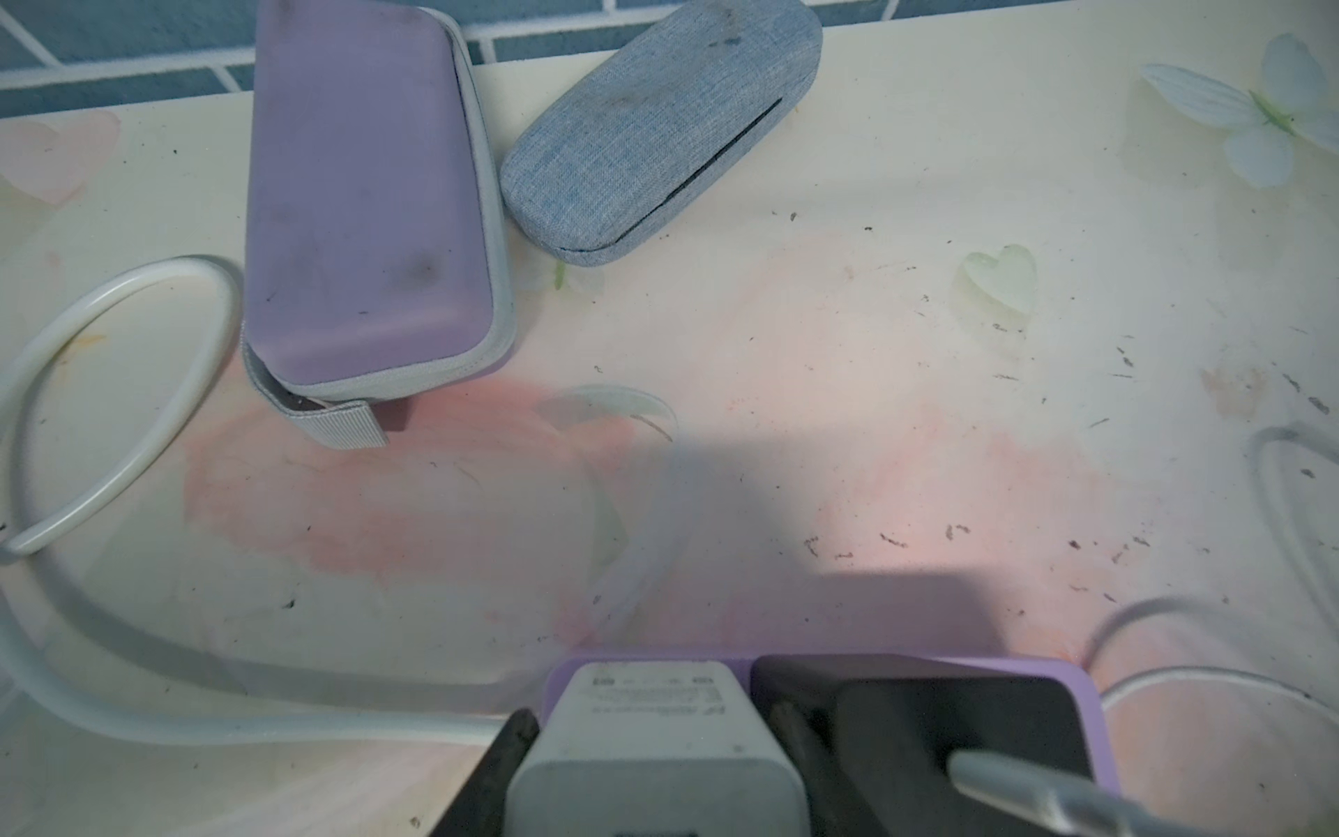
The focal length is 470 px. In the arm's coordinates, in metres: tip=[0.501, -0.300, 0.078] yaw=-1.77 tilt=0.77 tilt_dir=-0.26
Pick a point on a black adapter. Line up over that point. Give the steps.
Black adapter: pixel (941, 718)
Where the gripper would land: (642, 672)
Offset right in the image ≈ 0.050 m
Offset up in the image ≈ 0.002 m
Image right, in the arm's axes = (cos(yaw), sin(yaw)) = (cos(-1.77), sin(-1.77)) = (-0.198, -0.980)
Image up, in the arm's axes = (-sin(yaw), cos(yaw)) = (0.980, -0.198)
Move = offset right × image right + offset up × image up = 0.050 × (-0.198, -0.980) + 0.002 × (0.980, -0.198) = (-0.008, -0.049) m
Goal = tip + move = (0.501, -0.300) + (-0.008, -0.049) = (0.493, -0.349) m
Length of the move = √((-0.008)² + (-0.049)²) = 0.050 m
Lined up already (within 0.02 m)? 0.050 ≥ 0.02, so no
